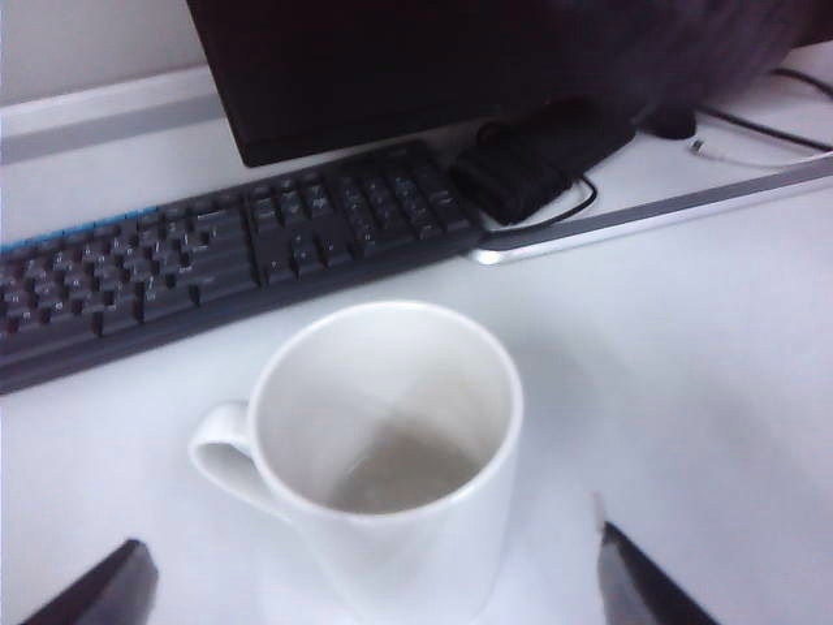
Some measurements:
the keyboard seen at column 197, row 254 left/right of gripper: left
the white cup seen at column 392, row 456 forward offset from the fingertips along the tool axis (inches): 5.6
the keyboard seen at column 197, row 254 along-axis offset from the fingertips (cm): 30.1
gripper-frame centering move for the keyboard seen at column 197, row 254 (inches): left by 5.8, then down by 3.1
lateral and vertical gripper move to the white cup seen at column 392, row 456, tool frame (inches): left by 0.3, then down by 4.4
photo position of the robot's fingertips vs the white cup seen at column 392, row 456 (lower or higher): lower
